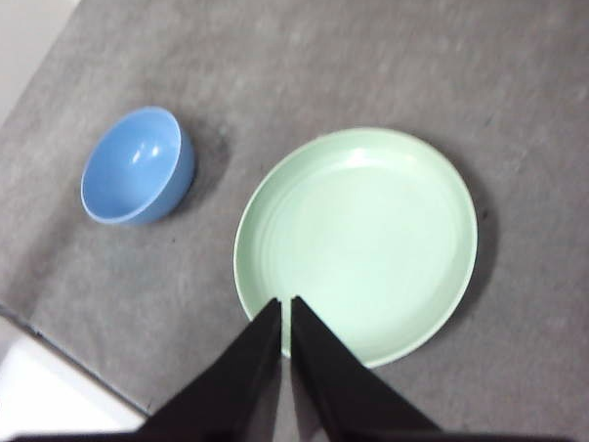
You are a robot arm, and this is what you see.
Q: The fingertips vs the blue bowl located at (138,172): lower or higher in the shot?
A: lower
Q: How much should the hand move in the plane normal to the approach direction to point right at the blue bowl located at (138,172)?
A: 17.2 centimetres left, then 7.9 centimetres down
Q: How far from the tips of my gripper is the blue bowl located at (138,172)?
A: about 43.8 centimetres
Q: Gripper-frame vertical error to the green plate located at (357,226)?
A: 7.7 centimetres down
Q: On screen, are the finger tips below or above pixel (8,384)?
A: above
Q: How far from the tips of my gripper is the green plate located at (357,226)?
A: about 25.4 centimetres
